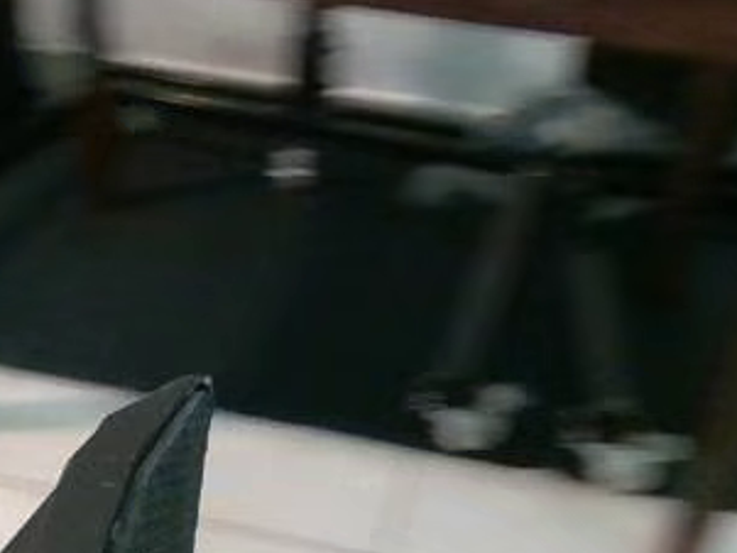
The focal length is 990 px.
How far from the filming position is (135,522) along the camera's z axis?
8.3 centimetres

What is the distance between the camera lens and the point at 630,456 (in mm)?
1139

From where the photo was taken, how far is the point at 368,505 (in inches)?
44.55

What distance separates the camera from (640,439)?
1.135m

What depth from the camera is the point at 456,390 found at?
3.797 ft

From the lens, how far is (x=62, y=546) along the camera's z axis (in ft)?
0.260

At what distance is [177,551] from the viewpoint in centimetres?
9.6

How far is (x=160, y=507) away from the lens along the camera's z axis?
8.9cm
